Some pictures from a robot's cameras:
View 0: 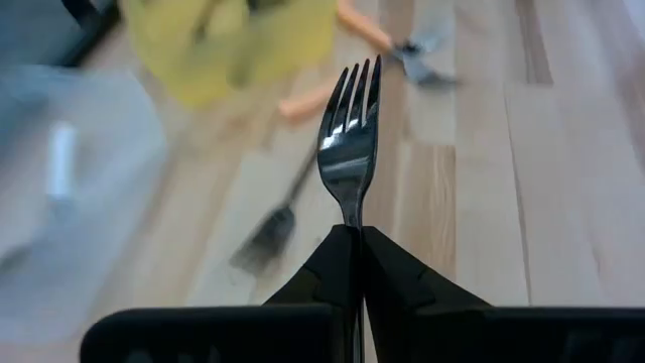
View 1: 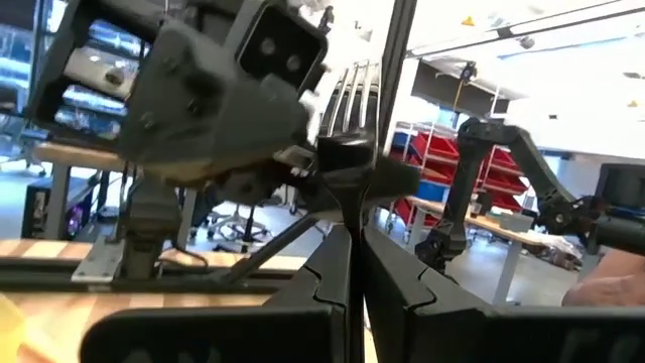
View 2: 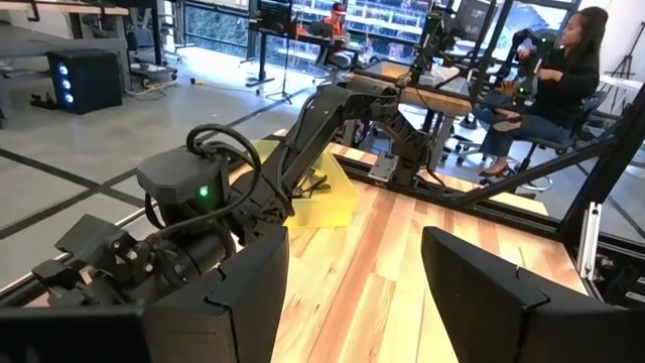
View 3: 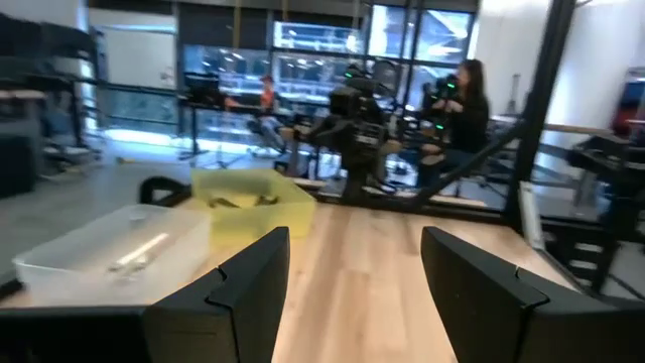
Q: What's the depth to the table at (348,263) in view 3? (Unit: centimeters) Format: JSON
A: {"answer_cm": 51}
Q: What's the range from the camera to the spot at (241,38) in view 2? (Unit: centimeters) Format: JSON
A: {"answer_cm": 470}
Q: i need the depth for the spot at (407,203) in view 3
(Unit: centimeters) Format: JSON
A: {"answer_cm": 76}
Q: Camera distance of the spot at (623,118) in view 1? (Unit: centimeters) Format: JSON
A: {"answer_cm": 399}
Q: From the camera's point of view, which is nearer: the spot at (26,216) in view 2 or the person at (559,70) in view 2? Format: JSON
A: {"answer": "spot at (26,216) in view 2"}
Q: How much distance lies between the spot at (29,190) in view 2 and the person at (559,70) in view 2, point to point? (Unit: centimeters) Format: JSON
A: {"answer_cm": 332}
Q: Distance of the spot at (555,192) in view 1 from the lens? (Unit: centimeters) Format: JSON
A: {"answer_cm": 60}
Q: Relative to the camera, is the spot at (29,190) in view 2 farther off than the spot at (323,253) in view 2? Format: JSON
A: {"answer": true}
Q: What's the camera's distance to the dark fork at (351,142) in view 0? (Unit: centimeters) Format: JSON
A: {"answer_cm": 11}
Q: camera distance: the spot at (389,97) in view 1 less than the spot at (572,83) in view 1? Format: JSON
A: {"answer": true}
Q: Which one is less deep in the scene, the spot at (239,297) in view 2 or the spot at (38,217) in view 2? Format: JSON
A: {"answer": "spot at (239,297) in view 2"}
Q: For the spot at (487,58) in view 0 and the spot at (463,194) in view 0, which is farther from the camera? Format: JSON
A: {"answer": "spot at (487,58) in view 0"}
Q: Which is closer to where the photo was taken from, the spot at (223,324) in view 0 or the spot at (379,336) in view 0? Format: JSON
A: {"answer": "spot at (223,324) in view 0"}
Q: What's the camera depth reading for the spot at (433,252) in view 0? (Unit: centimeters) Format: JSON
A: {"answer_cm": 22}
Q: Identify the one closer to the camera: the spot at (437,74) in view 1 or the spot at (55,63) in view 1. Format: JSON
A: {"answer": "spot at (55,63) in view 1"}
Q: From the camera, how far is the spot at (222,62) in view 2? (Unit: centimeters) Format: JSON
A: {"answer_cm": 484}
